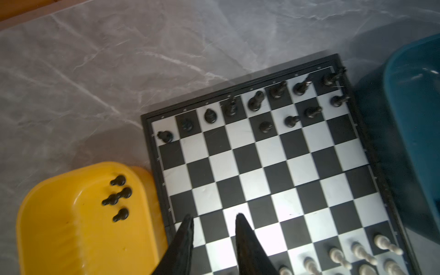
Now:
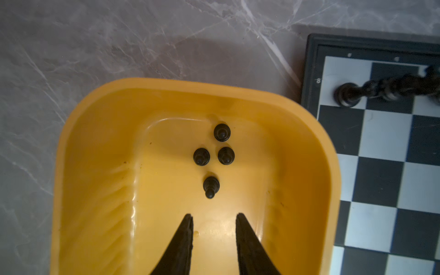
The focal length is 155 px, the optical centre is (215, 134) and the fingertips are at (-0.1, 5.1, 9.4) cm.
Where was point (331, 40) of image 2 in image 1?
[151, 114]
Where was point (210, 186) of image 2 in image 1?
[120, 215]
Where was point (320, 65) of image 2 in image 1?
[151, 127]
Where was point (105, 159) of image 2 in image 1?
[48, 225]
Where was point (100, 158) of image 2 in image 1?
[44, 226]
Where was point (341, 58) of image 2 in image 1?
[159, 120]
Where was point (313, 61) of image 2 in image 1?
[146, 127]
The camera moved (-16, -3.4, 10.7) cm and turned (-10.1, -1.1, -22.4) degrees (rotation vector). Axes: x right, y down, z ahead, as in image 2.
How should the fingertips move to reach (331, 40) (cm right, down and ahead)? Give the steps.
Same point in image 1: (151, 114)
Lens distortion: small
Corrected for the turn = (151, 114) rotated by (10.1, 1.1, 22.4) degrees = (170, 62)
Parallax in x = 170 − 331 = -161 px
Pixels from centre = 170 − 215 = -45 px
Depth = (focal length × move right − pixels from centre × move ahead) ÷ parallax = (155 × (-16) − (-45) × 10.7) ÷ (-161) = (-2480 − (-481.5)) ÷ (-161) = -1998.5 ÷ (-161) = 12.4 cm
Right of the camera ≈ 9.4 cm
Down from the camera ≈ -7.1 cm
From the fingertips = (right, down, depth) − fingertips = (9.4, -7.1, 12.4) − (-0.1, 5.1, 9.4) = (9.5, -12.2, 3.0) cm
Between the fingers? no
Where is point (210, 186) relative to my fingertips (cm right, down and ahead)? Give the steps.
Same point in image 1: (120, 215)
Lens distortion: small
Corrected for the turn = (120, 215) rotated by (10.1, 1.1, 22.4) degrees = (112, 145)
Parallax in x = 112 − 210 = -98 px
Pixels from centre = 112 − 215 = -103 px
Depth = (focal length × move right − pixels from centre × move ahead) ÷ parallax = (155 × (-16) − (-103) × 10.7) ÷ (-98) = (-2480 − (-1102.1)) ÷ (-98) = -1377.9 ÷ (-98) = 14.1 cm
Right of the camera ≈ -0.4 cm
Down from the camera ≈ 4.4 cm
From the fingertips = (right, down, depth) − fingertips = (-0.4, 4.4, 14.1) − (-0.1, 5.1, 9.4) = (-0.3, -0.7, 4.7) cm
Between the fingers? no
